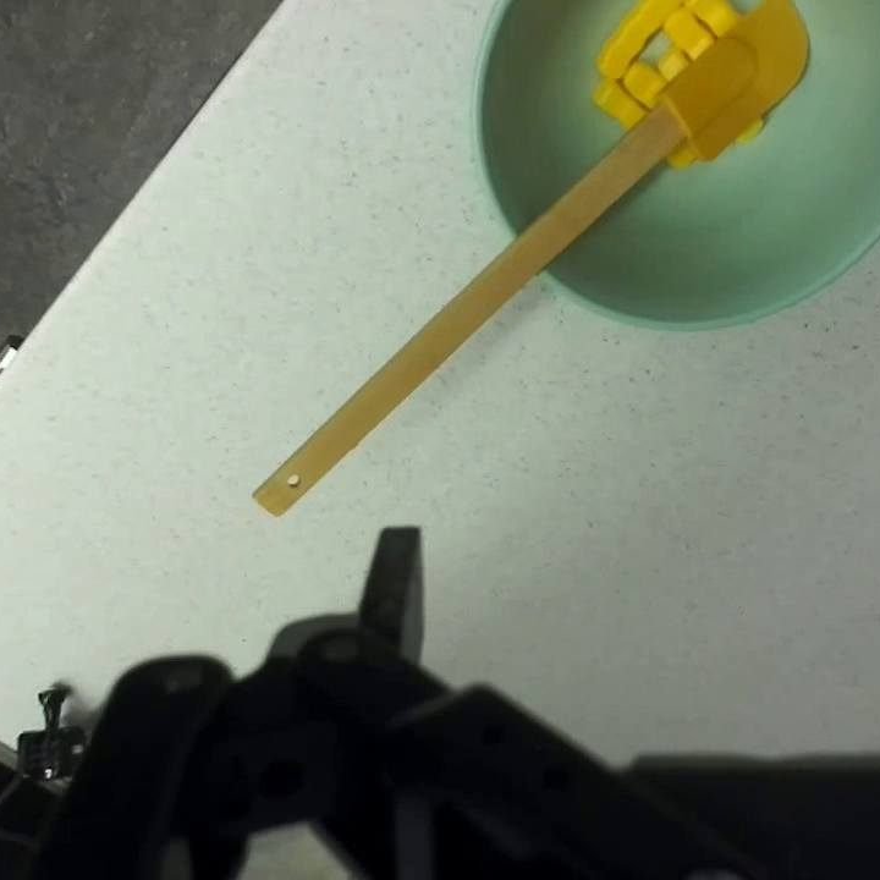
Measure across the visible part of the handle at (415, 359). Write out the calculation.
Actual span ~ 22.3 cm
Edges: (260, 504), (676, 118)
Apparent span = sqrt((676 - 260)**2 + (504 - 118)**2) = 567 px
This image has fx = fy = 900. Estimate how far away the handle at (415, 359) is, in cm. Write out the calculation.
Distance = focal length * actual span / apparent span = 900 * 22.3 / 567 = 35.4 cm
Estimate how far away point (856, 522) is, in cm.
51.9
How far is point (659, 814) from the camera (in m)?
0.078
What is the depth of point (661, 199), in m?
0.408
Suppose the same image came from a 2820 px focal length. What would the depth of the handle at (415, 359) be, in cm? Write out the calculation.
Distance = focal length * actual span / apparent span = 2820 * 22.3 / 567 = 110.9 cm
